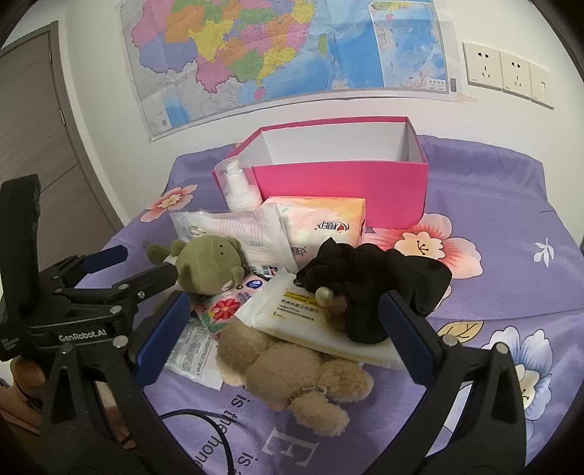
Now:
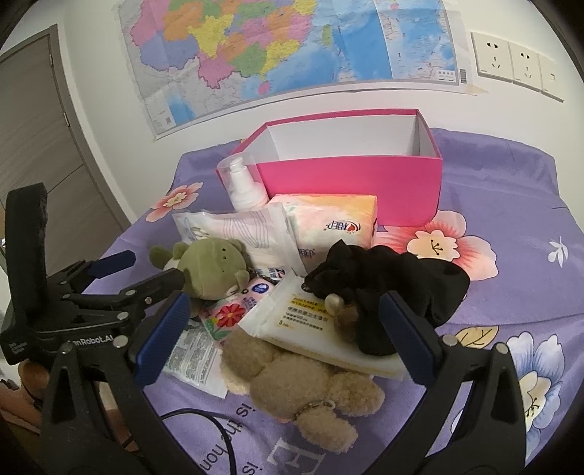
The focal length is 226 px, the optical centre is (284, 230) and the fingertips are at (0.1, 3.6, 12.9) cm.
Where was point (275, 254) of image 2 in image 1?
[268, 251]
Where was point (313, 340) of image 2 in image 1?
[305, 330]
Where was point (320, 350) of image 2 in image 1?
[311, 339]
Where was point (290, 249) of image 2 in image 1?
[283, 247]
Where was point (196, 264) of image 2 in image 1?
[195, 262]
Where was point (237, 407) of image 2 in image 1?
[232, 398]
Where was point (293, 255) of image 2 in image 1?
[286, 253]
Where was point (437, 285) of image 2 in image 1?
[421, 280]
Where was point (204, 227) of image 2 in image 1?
[202, 226]
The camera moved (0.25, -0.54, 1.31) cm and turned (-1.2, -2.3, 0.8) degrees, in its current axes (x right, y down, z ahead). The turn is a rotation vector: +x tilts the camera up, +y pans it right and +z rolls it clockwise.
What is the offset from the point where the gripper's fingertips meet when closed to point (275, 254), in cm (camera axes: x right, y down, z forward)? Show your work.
In image 1: (268, 251)
Lens distortion: small
With the camera's turn undone = (268, 251) rotated by (1.2, 2.3, -0.8) degrees = (277, 246)
Disparity in y = 246 − 254 = -8 px, too small to triangulate
Depth ≈ 20.5 cm
Right of the camera = (x − centre x) × depth ÷ focal length = (275 − 284) × 20.5 ÷ 226 = -0.8 cm
Down from the camera = (y − centre y) × depth ÷ focal length = (254 − 230) × 20.5 ÷ 226 = 2.2 cm
From the fingertips = (right, down, depth) − fingertips = (-0.8, 2.2, 20.5) − (0.1, 3.6, 12.9) = (-0.9, -1.4, 7.6) cm
If I closed now, would that point be between the fingertips? no
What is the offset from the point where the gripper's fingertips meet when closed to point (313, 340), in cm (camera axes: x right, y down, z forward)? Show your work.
In image 1: (305, 330)
Lens distortion: too large to triangulate
Depth ≈ 12.7 cm
Right of the camera ≈ 1.8 cm
Down from the camera ≈ 6.8 cm
From the fingertips = (right, down, depth) − fingertips = (1.8, 6.8, 12.7) − (0.1, 3.6, 12.9) = (1.7, 3.2, -0.2) cm
If I closed now, would that point be between the fingertips? no
